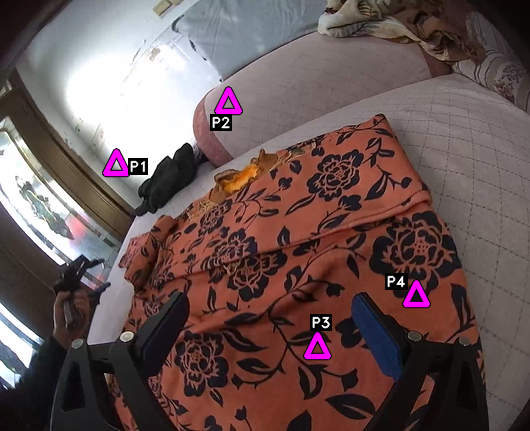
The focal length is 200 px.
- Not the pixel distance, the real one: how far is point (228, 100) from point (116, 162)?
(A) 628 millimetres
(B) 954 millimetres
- (B)
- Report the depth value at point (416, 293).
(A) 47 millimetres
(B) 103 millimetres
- (B)
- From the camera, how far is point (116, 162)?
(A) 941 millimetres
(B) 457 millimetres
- (A)
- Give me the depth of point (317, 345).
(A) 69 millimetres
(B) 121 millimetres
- (B)
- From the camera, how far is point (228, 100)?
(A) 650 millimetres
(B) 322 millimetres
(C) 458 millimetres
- (C)
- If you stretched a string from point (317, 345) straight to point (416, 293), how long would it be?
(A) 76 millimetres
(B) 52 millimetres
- (A)
